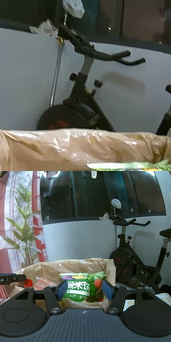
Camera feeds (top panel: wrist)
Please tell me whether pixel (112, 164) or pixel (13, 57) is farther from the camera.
pixel (13, 57)
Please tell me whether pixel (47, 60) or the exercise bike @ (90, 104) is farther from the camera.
pixel (47, 60)
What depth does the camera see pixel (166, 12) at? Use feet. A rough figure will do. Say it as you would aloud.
five feet
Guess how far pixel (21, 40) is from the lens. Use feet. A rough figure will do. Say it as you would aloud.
five feet
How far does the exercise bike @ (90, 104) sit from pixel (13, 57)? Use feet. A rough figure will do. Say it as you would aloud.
two feet
